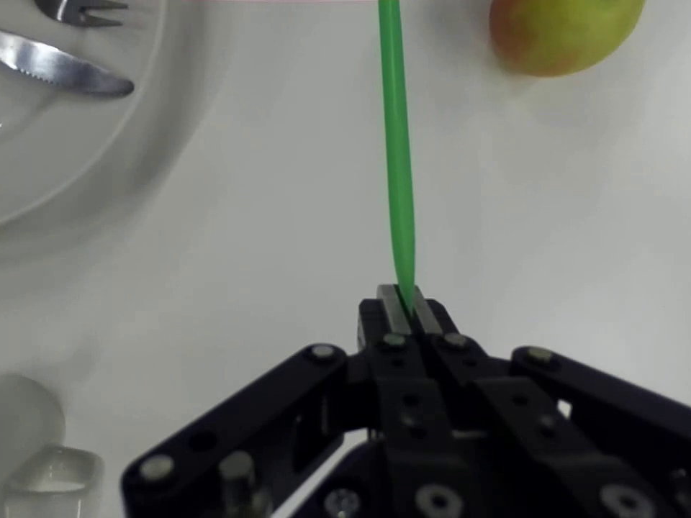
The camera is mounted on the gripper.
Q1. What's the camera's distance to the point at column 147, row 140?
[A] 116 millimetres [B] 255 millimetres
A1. B

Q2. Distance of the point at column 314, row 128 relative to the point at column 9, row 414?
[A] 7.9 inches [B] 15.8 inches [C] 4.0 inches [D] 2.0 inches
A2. A

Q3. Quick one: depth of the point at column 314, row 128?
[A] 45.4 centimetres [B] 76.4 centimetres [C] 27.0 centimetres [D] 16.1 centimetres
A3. C

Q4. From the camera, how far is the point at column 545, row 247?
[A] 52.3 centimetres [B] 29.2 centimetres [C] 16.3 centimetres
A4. B

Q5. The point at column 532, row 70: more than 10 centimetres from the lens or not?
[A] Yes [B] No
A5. A

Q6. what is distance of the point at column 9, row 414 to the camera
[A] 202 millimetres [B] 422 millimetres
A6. A

